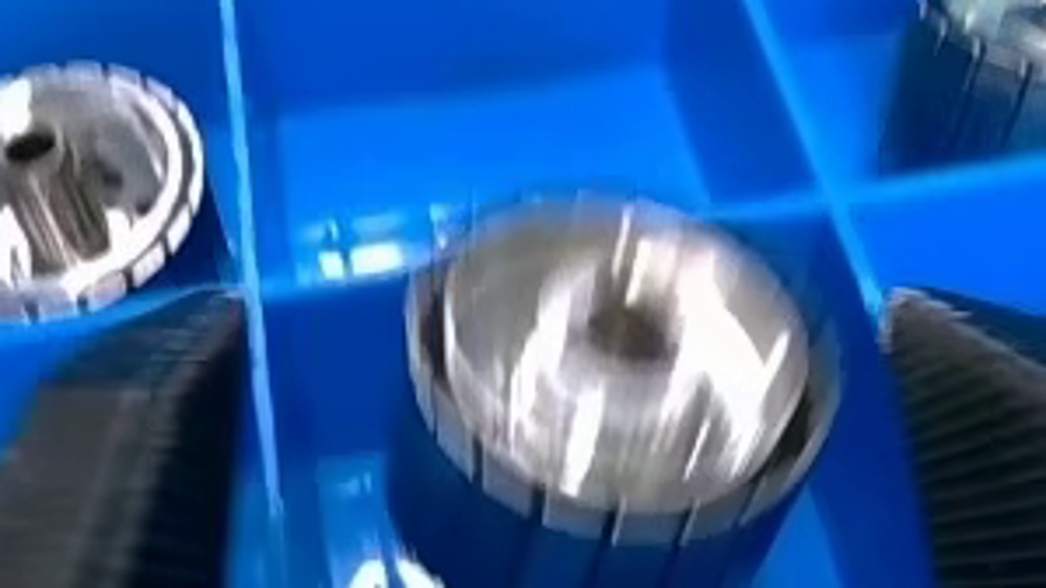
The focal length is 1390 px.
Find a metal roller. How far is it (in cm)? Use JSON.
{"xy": [613, 432], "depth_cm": 11.0}
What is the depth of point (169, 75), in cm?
16.6
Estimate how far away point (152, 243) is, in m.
0.142
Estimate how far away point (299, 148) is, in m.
0.176
